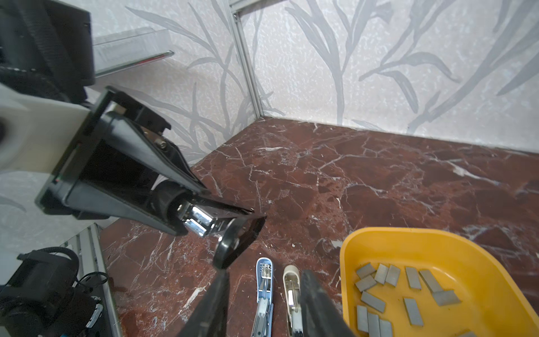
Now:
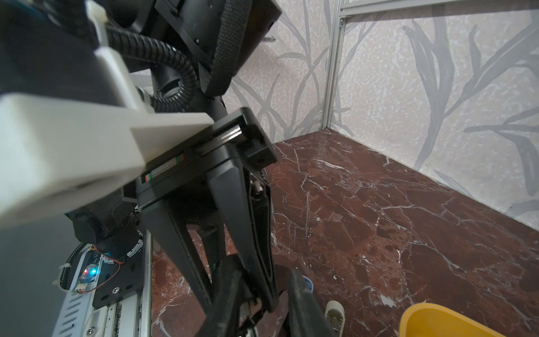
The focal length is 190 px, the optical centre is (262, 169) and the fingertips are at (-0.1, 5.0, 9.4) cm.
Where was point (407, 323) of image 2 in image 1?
[345, 252]
